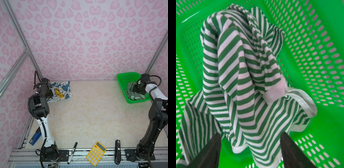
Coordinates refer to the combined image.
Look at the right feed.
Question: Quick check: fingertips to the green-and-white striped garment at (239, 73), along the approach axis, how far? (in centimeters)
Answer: 2.2 cm

